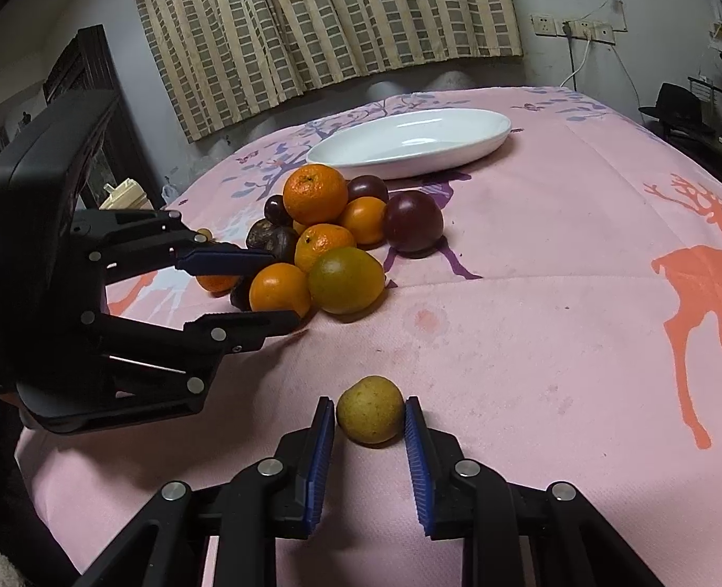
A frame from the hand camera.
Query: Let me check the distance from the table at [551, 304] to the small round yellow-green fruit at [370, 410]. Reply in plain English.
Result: From the table at [551, 304] to the small round yellow-green fruit at [370, 410] it is 104 millimetres.
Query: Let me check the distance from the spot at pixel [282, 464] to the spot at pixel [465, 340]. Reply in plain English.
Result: From the spot at pixel [282, 464] to the spot at pixel [465, 340] it is 100 millimetres.
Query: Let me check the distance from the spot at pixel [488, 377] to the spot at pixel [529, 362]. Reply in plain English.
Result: From the spot at pixel [488, 377] to the spot at pixel [529, 362] it is 20 millimetres.
